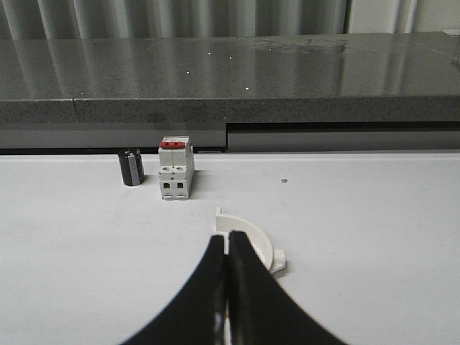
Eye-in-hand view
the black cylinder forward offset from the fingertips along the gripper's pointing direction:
35.1 centimetres
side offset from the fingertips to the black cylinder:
13.6 centimetres to the left
